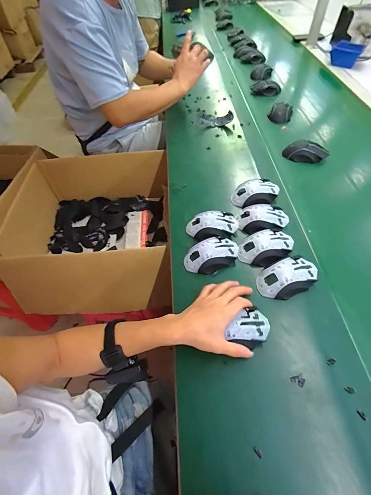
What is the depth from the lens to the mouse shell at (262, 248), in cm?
51.3
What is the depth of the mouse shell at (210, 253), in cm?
51.6
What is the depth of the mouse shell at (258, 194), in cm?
61.1
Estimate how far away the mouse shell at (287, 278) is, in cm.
47.2
